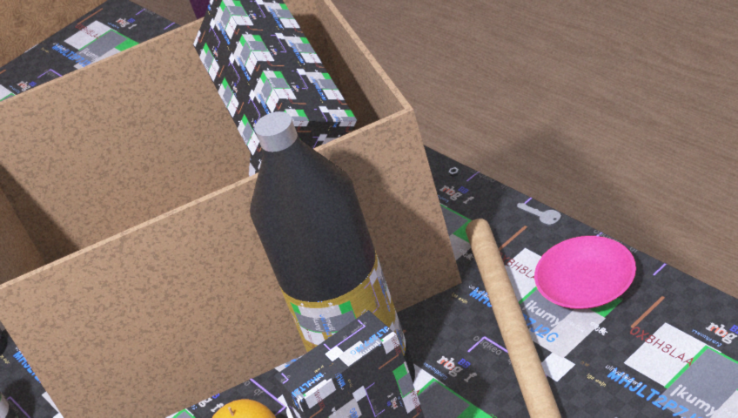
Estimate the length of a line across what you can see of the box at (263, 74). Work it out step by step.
Actual span ≈ 10.1 cm
Opposite edges: (221, 97), (312, 49)
Span in the image = √((312 − 221)² + (97 − 49)²) = 103 px
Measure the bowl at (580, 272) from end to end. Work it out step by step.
Actual span ≈ 9.4 cm
Opposite edges: (534, 272), (634, 272)
Span in the image = 634 − 534 = 100 px
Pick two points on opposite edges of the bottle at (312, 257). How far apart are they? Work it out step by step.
Actual span ≈ 8.5 cm
Opposite edges: (273, 271), (370, 238)
Span in the image = √((370 − 273)² + (271 − 238)²) = 102 px
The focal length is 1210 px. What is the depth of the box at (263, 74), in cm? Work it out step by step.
Depth = focal length × actual span ÷ span in the image = 1210 × 10.1 ÷ 103 = 118.7 cm
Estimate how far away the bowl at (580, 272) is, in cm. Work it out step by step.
Depth = focal length × actual span ÷ span in the image = 1210 × 9.4 ÷ 100 = 113.7 cm
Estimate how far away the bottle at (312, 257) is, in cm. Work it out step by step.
Depth = focal length × actual span ÷ span in the image = 1210 × 8.5 ÷ 102 = 100.8 cm
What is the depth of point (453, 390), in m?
1.105
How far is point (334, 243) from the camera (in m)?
0.974
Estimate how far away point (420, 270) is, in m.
1.177
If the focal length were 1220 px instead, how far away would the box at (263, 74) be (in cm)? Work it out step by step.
Depth = focal length × actual span ÷ span in the image = 1220 × 10.1 ÷ 103 = 119.6 cm
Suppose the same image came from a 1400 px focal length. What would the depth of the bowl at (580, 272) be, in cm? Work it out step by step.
Depth = focal length × actual span ÷ span in the image = 1400 × 9.4 ÷ 100 = 131.6 cm
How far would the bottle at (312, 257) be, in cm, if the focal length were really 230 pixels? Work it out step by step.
Depth = focal length × actual span ÷ span in the image = 230 × 8.5 ÷ 102 = 19.2 cm
